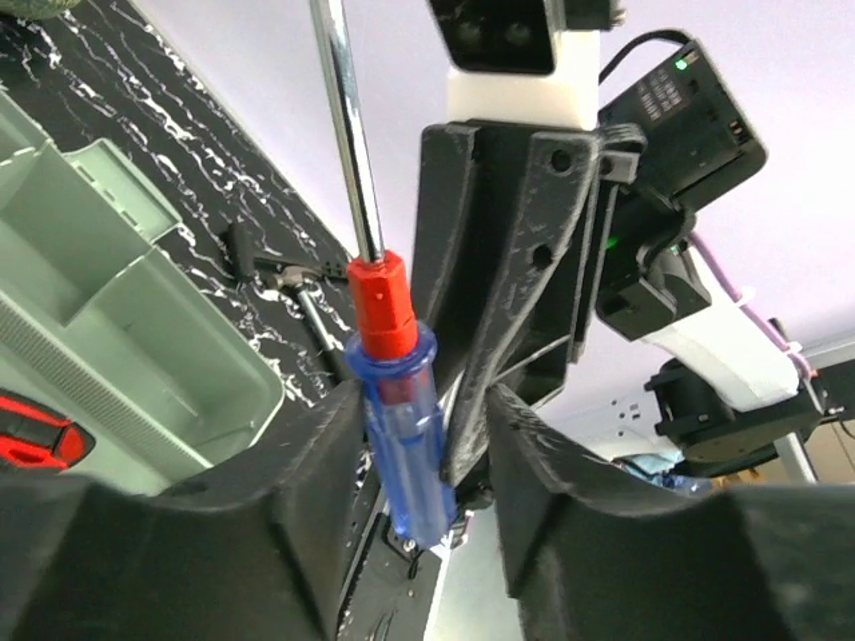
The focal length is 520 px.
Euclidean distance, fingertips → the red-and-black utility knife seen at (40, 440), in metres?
The gap is 0.249 m.

